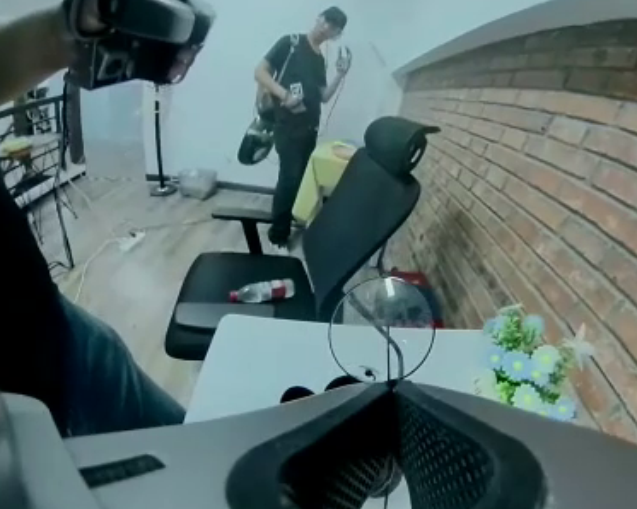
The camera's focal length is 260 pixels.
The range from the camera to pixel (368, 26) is 184 cm.
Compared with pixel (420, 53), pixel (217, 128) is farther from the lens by 138 cm.
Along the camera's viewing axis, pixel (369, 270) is 195 cm out.
